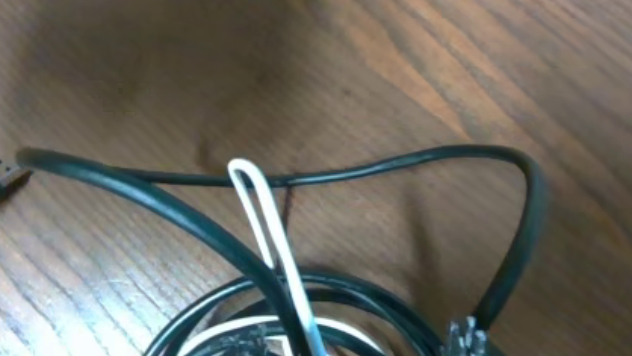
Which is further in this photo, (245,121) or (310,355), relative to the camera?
(245,121)

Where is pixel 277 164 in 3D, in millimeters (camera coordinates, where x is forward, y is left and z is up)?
(210, 16, 6)

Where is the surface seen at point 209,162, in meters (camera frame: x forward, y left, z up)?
(0.211, 0.045, 0.006)

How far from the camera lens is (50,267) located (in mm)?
199

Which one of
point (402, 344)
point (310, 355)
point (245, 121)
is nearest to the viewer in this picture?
point (310, 355)

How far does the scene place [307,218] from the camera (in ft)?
0.667

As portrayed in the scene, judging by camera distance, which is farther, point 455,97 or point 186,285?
point 455,97

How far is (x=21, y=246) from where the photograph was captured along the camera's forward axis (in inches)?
7.96

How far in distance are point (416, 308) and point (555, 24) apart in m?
0.149

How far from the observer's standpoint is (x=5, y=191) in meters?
0.209

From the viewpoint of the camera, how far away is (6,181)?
0.210 metres

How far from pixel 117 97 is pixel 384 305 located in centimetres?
14.6

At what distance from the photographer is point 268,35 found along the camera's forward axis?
22.9cm

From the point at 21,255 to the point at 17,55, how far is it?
0.092 meters

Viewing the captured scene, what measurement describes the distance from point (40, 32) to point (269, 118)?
0.115m

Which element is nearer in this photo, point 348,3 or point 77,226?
point 77,226

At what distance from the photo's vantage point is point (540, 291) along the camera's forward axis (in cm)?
19.3

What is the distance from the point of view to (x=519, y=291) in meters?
0.193

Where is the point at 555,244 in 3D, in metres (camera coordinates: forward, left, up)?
(0.198, -0.100, -0.028)

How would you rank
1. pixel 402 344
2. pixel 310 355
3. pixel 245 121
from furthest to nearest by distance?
pixel 245 121, pixel 402 344, pixel 310 355

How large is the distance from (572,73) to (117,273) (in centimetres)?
21.7

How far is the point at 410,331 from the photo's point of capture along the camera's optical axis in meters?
0.175

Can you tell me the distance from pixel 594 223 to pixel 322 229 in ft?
0.377
